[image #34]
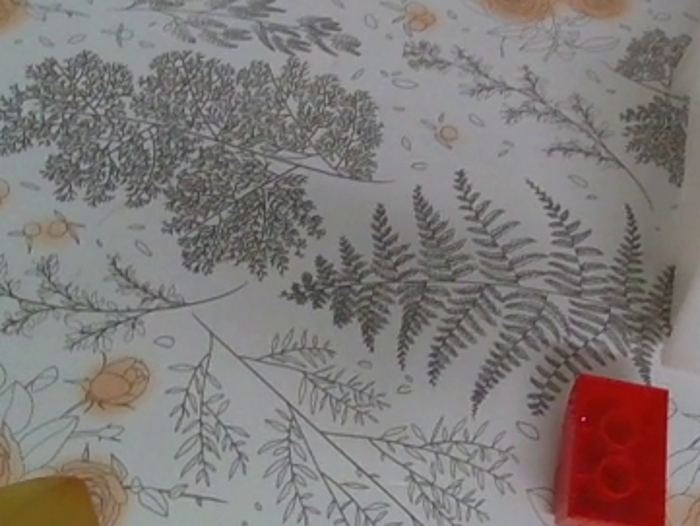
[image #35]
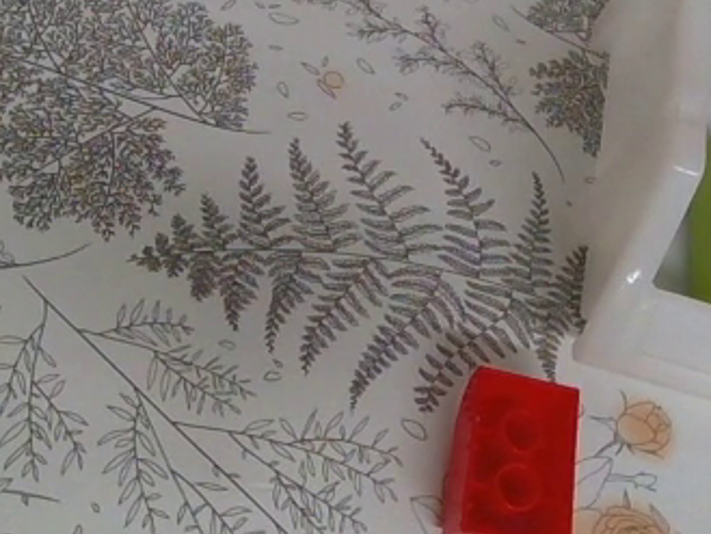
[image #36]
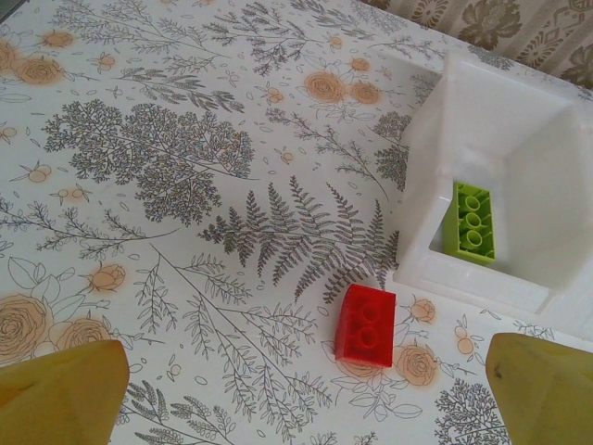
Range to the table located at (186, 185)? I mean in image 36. About 0.273 meters.
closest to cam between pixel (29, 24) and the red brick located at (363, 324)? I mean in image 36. the red brick located at (363, 324)
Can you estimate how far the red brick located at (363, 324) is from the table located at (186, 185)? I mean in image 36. Close to 0.163 meters.
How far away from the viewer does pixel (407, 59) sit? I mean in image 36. 0.392 meters or so.
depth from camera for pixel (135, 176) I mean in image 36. About 0.267 meters.
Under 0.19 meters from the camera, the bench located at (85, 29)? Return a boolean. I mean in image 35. False
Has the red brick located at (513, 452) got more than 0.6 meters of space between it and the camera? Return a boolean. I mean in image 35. False
